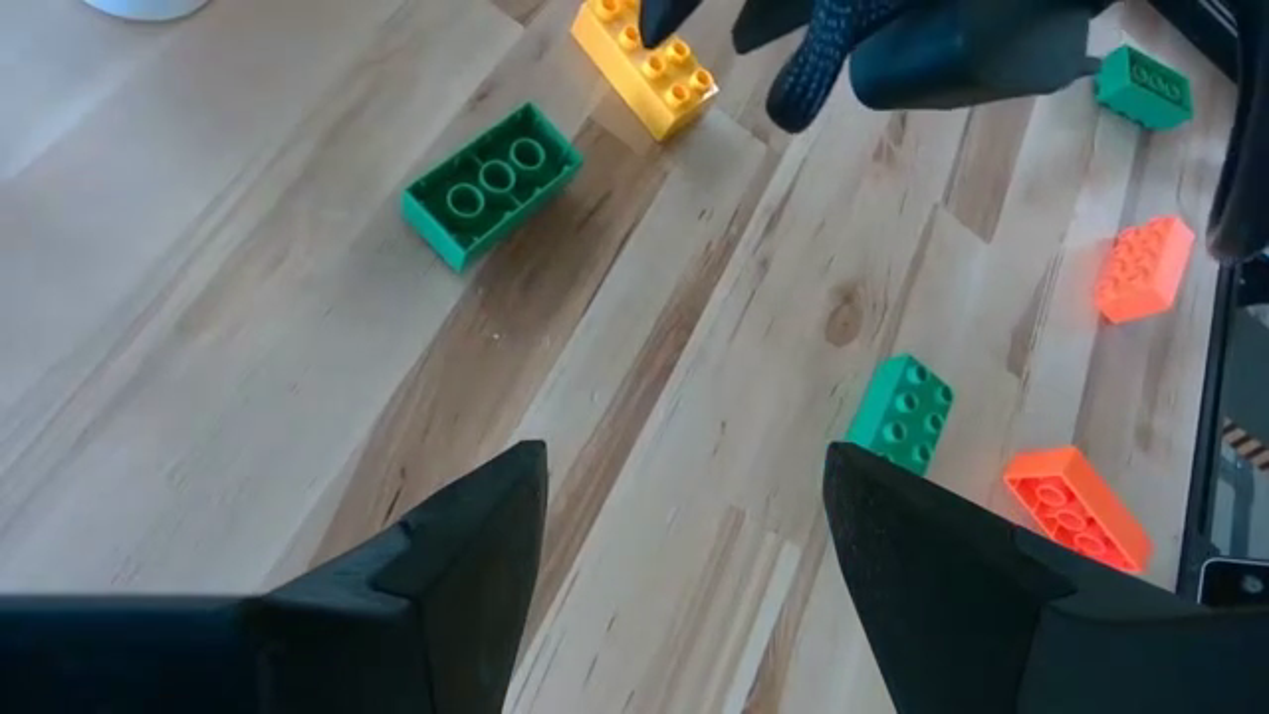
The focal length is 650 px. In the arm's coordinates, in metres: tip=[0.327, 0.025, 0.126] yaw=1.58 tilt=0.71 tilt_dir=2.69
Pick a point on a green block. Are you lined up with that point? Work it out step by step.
Green block: at (490, 185)
Going straight down, the gripper lands at: (531, 514)
Offset right in the picture ~ -0.024 m
Offset up in the picture ~ 0.122 m
Picture right, in the arm's axes = (cos(yaw), sin(yaw)) = (cos(1.58), sin(1.58)) = (-0.009, 1.000)
Picture up, in the arm's axes = (-sin(yaw), cos(yaw)) = (-1.000, -0.009)
Move = offset right * picture right + offset up * picture up = -0.024 * (-0.009, 1.000) + 0.122 * (-1.000, -0.009) = (-0.122, -0.025) m
Target = tip + move = (0.327, 0.025) + (-0.122, -0.025) = (0.205, 0.000) m
Distance to move = sqrt((-0.122)**2 + (-0.025)**2) = 0.125 m
Lined up (within 0.02 m)? 0.125 >= 0.02, so no
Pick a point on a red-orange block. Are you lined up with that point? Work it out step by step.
Red-orange block: at (1139, 284)
Going straight down, the gripper lands at: (531, 514)
Offset right in the picture ~ 0.342 m
Offset up in the picture ~ 0.131 m
Picture right, in the arm's axes = (cos(yaw), sin(yaw)) = (cos(1.58), sin(1.58)) = (-0.009, 1.000)
Picture up, in the arm's axes = (-sin(yaw), cos(yaw)) = (-1.000, -0.009)
Move = offset right * picture right + offset up * picture up = 0.342 * (-0.009, 1.000) + 0.131 * (-1.000, -0.009) = (-0.134, 0.341) m
Target = tip + move = (0.327, 0.025) + (-0.134, 0.341) = (0.193, 0.366) m
Distance to move = sqrt((-0.134)**2 + 0.341**2) = 0.366 m
Lined up (within 0.02 m)? 0.366 >= 0.02, so no
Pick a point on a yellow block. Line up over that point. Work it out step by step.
Yellow block: at (667, 88)
Going straight down, the gripper lands at: (531, 514)
Offset right in the picture ~ 0.048 m
Offset up in the picture ~ 0.182 m
Picture right, in the arm's axes = (cos(yaw), sin(yaw)) = (cos(1.58), sin(1.58)) = (-0.009, 1.000)
Picture up, in the arm's axes = (-sin(yaw), cos(yaw)) = (-1.000, -0.009)
Move = offset right * picture right + offset up * picture up = 0.048 * (-0.009, 1.000) + 0.182 * (-1.000, -0.009) = (-0.182, 0.046) m
Target = tip + move = (0.327, 0.025) + (-0.182, 0.046) = (0.145, 0.071) m
Distance to move = sqrt((-0.182)**2 + 0.046**2) = 0.188 m
Lined up already (within 0.02 m)? 0.188 >= 0.02, so no
